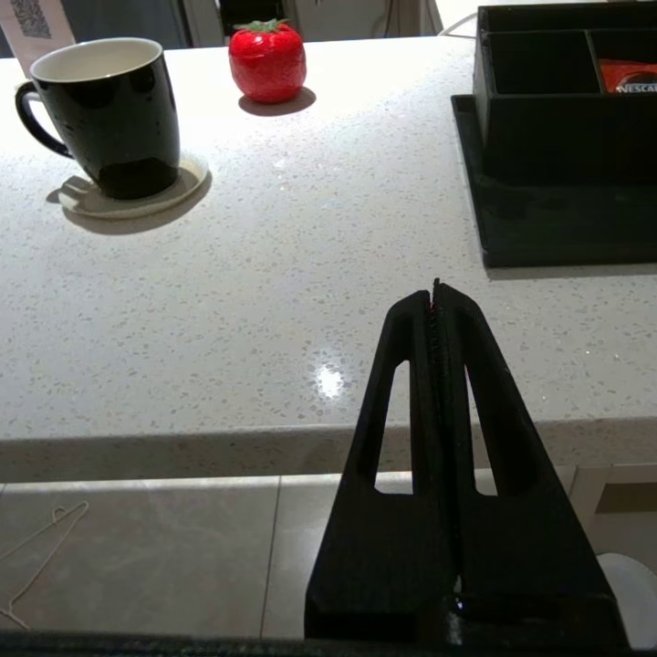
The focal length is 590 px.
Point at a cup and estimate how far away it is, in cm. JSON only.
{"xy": [100, 83], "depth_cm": 38.0}
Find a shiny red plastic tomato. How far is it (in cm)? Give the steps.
Position in the image: (266, 51)
Endpoints: (230, 65), (305, 58)
Apparent size = √((305 - 230)² + (65 - 58)²) = 75 px
True size ≈ 7.1 cm
Distance = focal length · true size / apparent size = 590 · 7.1 / 75 = 55.9 cm
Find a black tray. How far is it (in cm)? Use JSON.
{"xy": [578, 224], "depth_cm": 38.1}
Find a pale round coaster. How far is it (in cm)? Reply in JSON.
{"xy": [84, 199], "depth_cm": 45.1}
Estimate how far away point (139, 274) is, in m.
0.376
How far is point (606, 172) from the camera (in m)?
0.423
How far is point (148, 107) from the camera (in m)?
0.409
